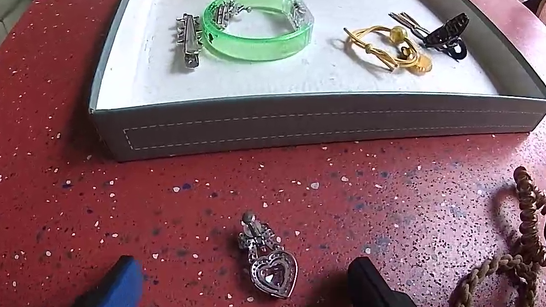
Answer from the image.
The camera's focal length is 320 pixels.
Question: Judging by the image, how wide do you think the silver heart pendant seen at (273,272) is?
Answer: ~18 millimetres.

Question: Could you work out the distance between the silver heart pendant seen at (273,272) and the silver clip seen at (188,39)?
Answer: ~146 millimetres.

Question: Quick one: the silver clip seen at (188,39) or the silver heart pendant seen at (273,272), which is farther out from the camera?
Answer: The silver clip.

